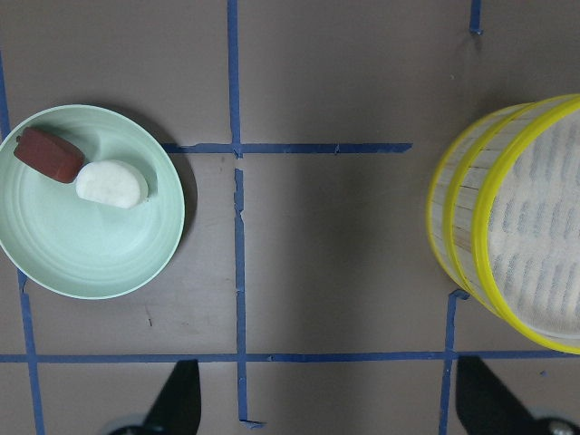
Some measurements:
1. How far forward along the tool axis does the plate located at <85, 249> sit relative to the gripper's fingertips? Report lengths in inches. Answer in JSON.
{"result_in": 11.7}
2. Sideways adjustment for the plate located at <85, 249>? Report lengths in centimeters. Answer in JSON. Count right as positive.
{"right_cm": -23.8}
